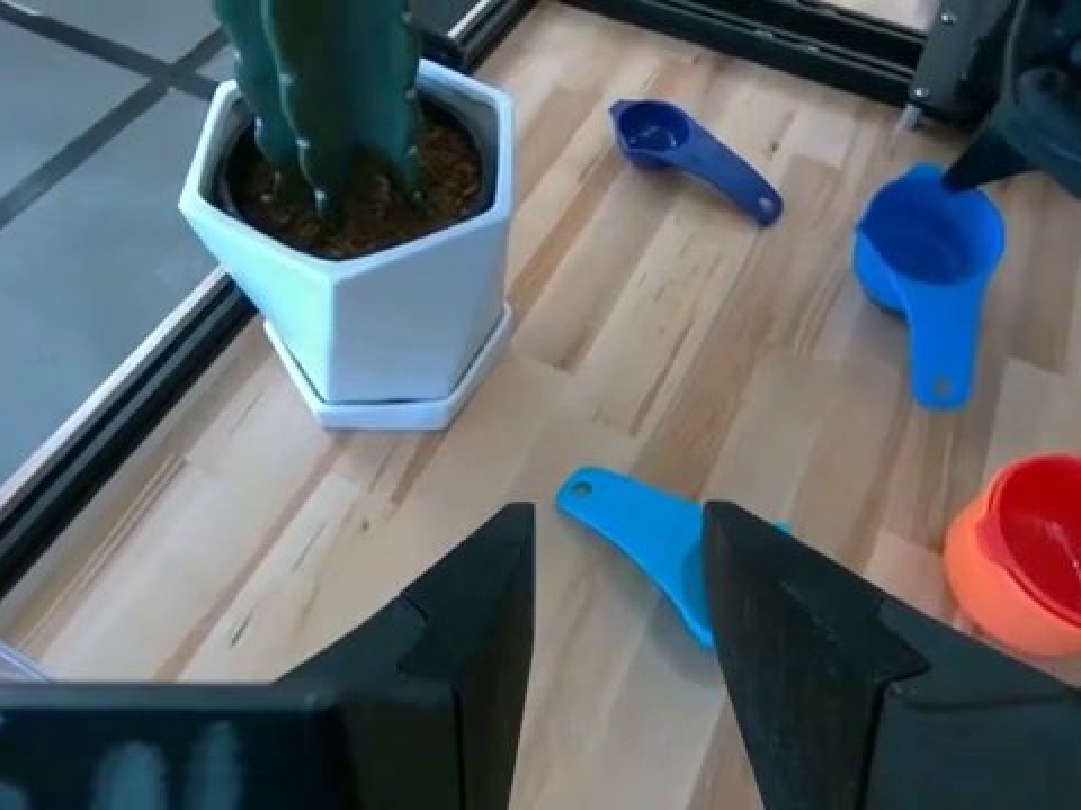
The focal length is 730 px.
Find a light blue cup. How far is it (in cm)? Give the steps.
Pixel: (928, 228)
Edges: (856, 269), (983, 298)
Size in the image = sqrt((983 - 856)**2 + (298 - 269)**2) = 130 px
Physical size ~ 7.4 cm
Distance from the camera = focal length * physical size / size in the image = 730 * 7.4 / 130 = 41.6 cm
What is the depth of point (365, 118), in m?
0.262
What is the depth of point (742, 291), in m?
0.450
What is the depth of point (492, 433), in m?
0.392
